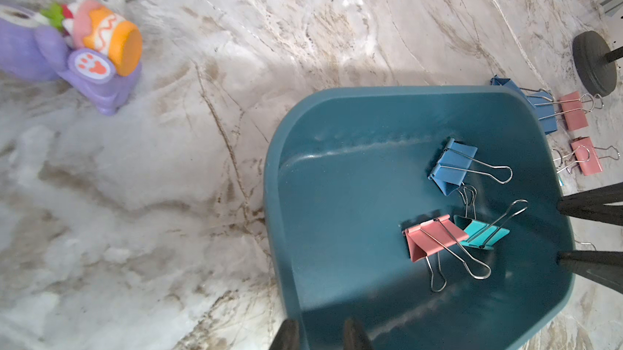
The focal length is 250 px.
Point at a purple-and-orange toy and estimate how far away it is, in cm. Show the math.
Position in the image: (75, 42)
Edges: (37, 81), (70, 3)
Span in the image = √((70 - 37)² + (81 - 3)²) = 85 px
Actual span ≈ 3.8 cm
Distance = focal length · actual span / span in the image = 250 · 3.8 / 85 = 11.2 cm
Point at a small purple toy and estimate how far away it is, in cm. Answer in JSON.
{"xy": [39, 52], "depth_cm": 10.6}
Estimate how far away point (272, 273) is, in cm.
16.3
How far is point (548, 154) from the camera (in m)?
0.21
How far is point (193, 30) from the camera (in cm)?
16.7
